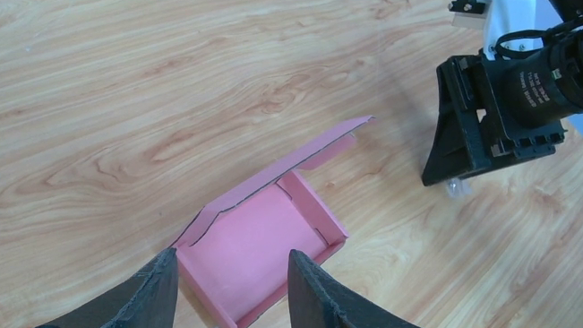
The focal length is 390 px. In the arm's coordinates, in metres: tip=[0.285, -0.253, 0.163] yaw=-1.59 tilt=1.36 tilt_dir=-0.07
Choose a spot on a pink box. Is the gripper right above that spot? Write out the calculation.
Pink box: at (269, 218)
Where the gripper would land: (179, 327)
Offset right in the picture ~ 0.071 m
Offset up in the picture ~ 0.096 m
Picture right, in the arm's axes = (cos(yaw), sin(yaw)) = (cos(-1.59), sin(-1.59)) = (-0.019, -1.000)
Picture up, in the arm's axes = (-sin(yaw), cos(yaw)) = (1.000, -0.019)
Move = offset right * picture right + offset up * picture up = 0.071 * (-0.019, -1.000) + 0.096 * (1.000, -0.019) = (0.095, -0.073) m
Goal = tip + move = (0.285, -0.253) + (0.095, -0.073) = (0.380, -0.326) m
Distance to move = sqrt(0.095**2 + (-0.073)**2) = 0.120 m
Lined up (within 0.02 m)? 0.120 >= 0.02, so no
